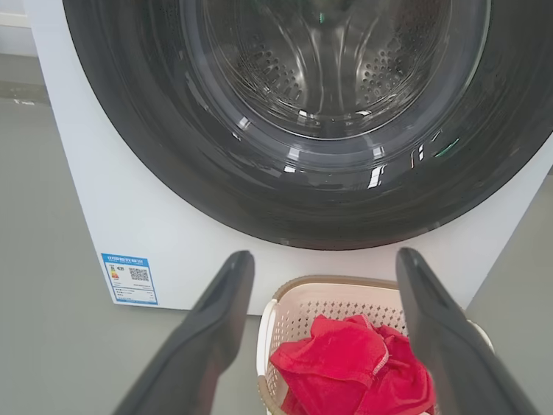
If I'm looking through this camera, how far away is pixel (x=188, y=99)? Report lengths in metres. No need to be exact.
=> 0.38 metres
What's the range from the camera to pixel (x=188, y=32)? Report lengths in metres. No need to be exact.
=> 0.36 metres
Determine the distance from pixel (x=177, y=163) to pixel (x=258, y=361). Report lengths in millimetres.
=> 231 millimetres
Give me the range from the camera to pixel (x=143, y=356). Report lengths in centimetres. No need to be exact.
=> 54 centimetres
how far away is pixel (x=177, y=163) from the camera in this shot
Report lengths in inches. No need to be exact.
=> 16 inches
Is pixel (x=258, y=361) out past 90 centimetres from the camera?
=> no
